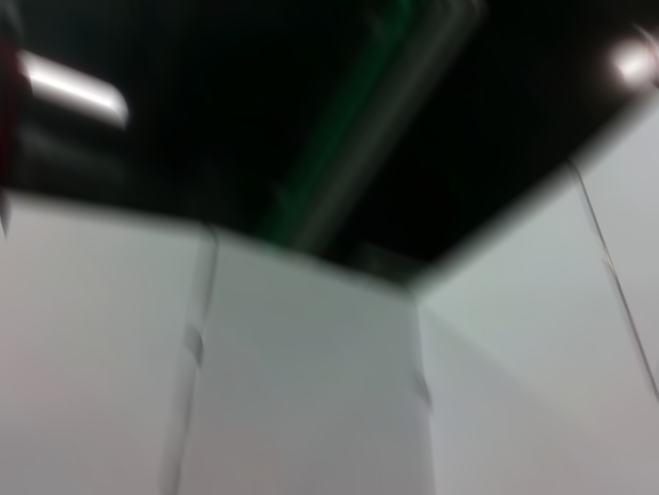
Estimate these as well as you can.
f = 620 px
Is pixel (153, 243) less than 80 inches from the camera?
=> yes
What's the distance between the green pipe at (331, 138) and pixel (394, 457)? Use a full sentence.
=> A straight line from the green pipe at (331, 138) to pixel (394, 457) would be 72.2 inches long.
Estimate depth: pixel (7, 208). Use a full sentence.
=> The camera's distance to pixel (7, 208) comes out to 38.6 inches.
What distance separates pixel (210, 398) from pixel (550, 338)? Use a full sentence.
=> The straight-line distance between pixel (210, 398) and pixel (550, 338) is 19.5 inches.
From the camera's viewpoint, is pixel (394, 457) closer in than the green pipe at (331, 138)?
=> yes
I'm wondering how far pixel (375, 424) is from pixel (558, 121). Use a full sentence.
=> The real-world distance between pixel (558, 121) and pixel (375, 424) is approximately 78.9 inches.
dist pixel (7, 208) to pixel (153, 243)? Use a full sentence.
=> The estimated distance from pixel (153, 243) to pixel (7, 208) is 8.7 inches.
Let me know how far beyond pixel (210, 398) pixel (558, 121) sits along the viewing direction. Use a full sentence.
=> Relative to the camera, pixel (558, 121) is deeper than pixel (210, 398) by 67.3 inches.
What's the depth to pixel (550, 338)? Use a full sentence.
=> Judging by eye, pixel (550, 338) is 35.2 inches from the camera.
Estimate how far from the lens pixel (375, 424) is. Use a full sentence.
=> In camera coordinates, pixel (375, 424) has a depth of 39.6 inches.
